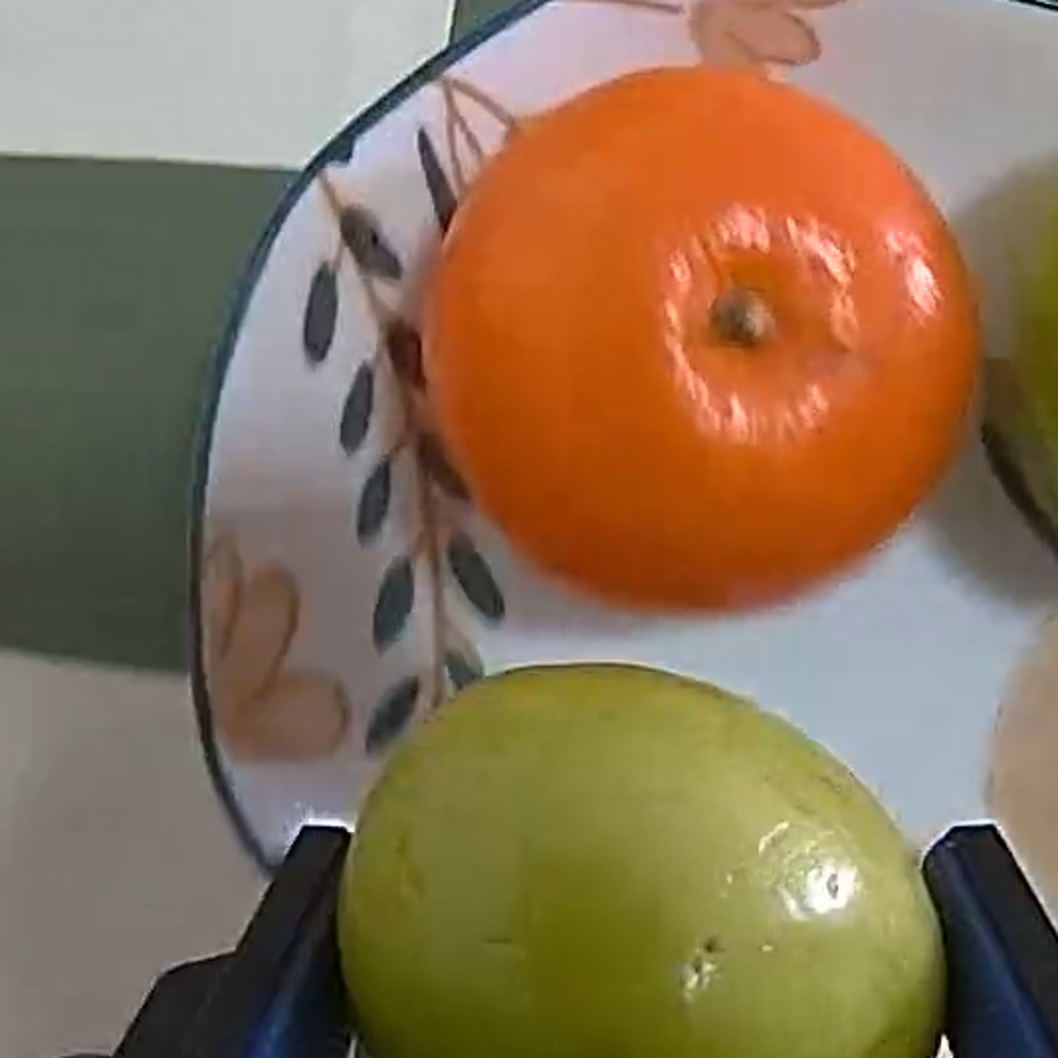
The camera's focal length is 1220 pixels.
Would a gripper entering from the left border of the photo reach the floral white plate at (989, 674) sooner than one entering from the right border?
no
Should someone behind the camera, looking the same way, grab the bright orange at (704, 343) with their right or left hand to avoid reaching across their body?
right
